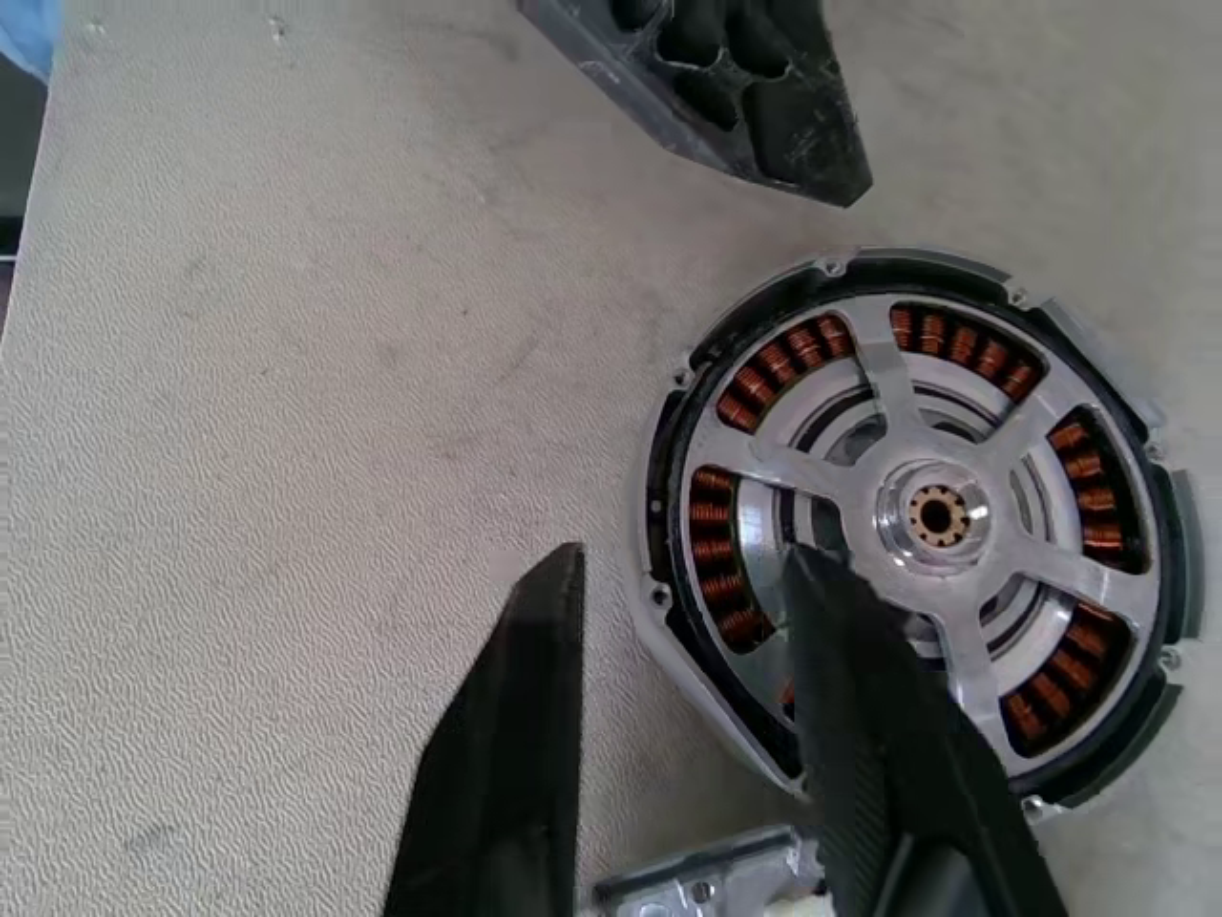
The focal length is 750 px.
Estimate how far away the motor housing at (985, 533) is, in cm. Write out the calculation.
True span ≈ 8.6 cm
Opposite edges: (638, 505), (1199, 551)
Apparent span = √((1199 - 638)² + (551 - 505)²) = 563 px
Depth = focal length × true span / apparent span = 750 × 8.6 / 563 = 11.5 cm
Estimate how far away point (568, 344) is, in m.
0.14
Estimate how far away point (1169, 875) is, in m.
0.12
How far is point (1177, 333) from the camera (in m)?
0.15
